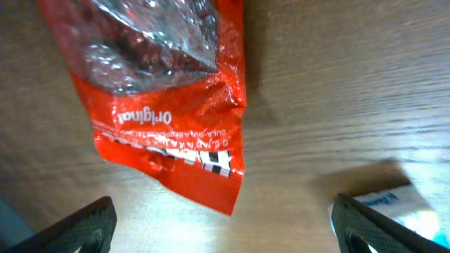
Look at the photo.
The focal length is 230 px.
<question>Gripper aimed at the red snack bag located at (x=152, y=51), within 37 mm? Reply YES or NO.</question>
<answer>NO.</answer>
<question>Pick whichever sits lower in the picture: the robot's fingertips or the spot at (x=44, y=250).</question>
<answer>The spot at (x=44, y=250).</answer>
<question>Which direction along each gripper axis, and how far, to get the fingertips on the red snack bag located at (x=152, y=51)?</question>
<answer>Left: 33 mm, up: 57 mm, forward: 39 mm.</answer>
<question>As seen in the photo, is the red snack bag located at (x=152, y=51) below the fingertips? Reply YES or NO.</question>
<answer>NO.</answer>
